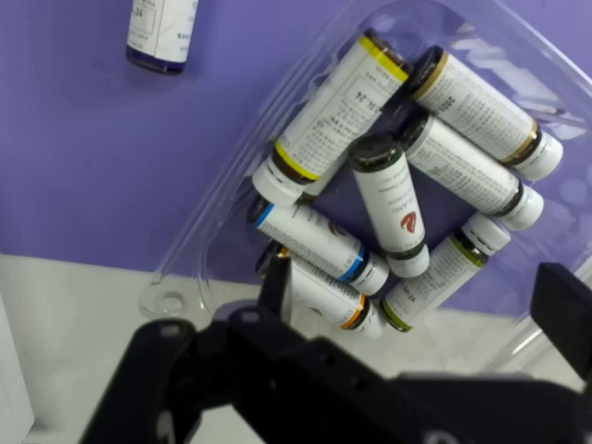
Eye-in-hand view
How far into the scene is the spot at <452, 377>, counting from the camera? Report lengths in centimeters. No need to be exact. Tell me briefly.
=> 10 cm, roughly.
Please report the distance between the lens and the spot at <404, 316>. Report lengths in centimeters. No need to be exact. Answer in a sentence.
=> I'd estimate 24 cm.
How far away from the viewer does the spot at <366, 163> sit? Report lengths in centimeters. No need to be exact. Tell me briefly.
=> 19 cm, roughly.
